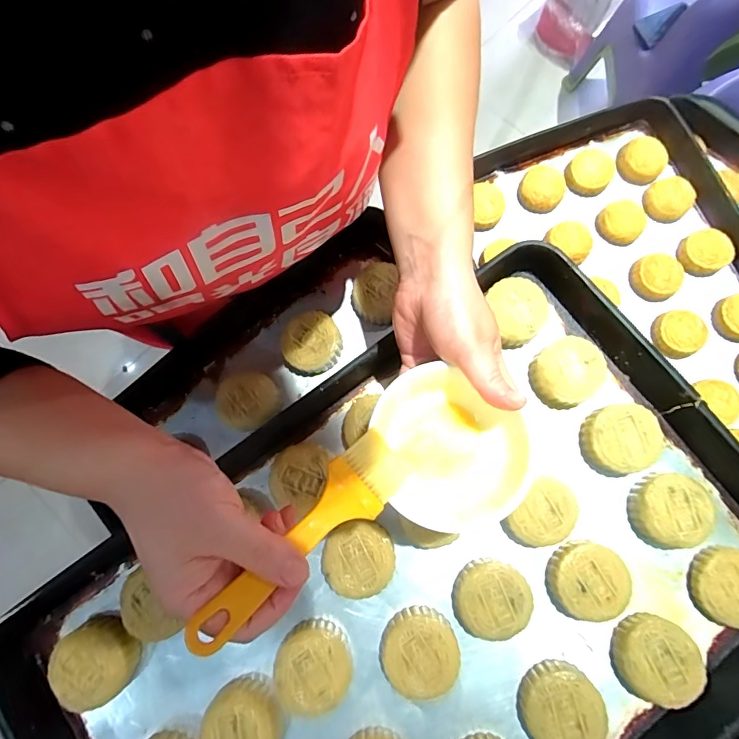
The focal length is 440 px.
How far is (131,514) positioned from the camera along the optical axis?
0.756ft

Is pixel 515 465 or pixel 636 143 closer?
pixel 515 465

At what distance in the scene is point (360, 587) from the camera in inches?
14.38

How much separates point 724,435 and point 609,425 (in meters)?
0.090

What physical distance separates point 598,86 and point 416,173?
1375 mm

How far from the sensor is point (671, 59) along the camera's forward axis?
3.377 ft

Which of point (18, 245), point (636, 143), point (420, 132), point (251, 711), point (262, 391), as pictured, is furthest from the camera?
point (636, 143)

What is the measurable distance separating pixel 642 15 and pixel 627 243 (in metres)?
0.823

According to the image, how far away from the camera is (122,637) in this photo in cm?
36.1

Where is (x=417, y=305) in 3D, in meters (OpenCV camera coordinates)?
(0.033, -0.045, 0.307)

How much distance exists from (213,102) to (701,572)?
0.492m

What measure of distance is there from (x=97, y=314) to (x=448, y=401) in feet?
0.775

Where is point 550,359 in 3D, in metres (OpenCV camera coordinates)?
(0.168, -0.009, 0.409)

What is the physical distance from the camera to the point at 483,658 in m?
0.386

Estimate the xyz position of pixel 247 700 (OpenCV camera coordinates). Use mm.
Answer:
(-96, 263, 349)

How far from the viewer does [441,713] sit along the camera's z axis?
14.79 inches

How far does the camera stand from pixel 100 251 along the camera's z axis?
19.9 centimetres

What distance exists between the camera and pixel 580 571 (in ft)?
1.215

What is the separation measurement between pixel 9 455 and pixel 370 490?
201mm

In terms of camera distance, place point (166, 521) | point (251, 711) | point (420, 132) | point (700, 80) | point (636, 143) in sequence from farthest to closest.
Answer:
1. point (700, 80)
2. point (636, 143)
3. point (251, 711)
4. point (420, 132)
5. point (166, 521)

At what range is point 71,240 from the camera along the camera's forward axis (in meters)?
0.187

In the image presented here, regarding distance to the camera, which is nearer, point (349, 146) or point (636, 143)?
point (349, 146)
